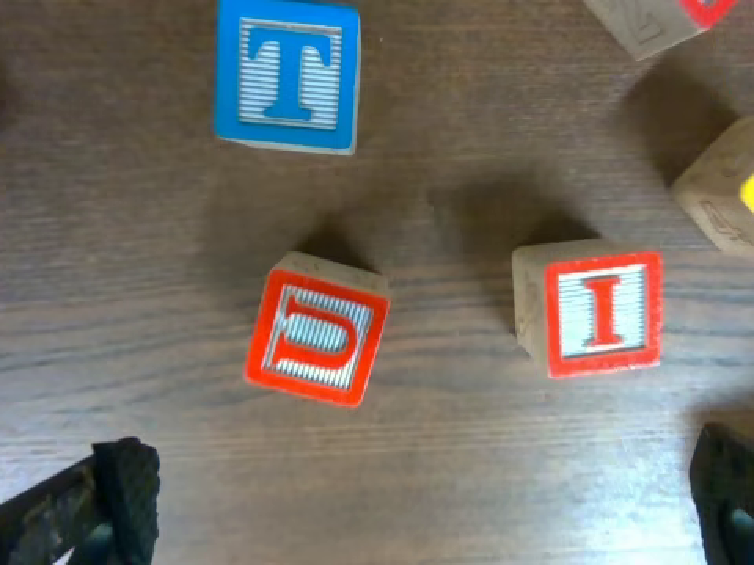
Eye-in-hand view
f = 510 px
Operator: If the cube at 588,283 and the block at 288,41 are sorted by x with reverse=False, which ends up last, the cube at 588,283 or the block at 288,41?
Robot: The cube.
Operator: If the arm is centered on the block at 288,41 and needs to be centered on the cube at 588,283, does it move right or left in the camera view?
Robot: Right.
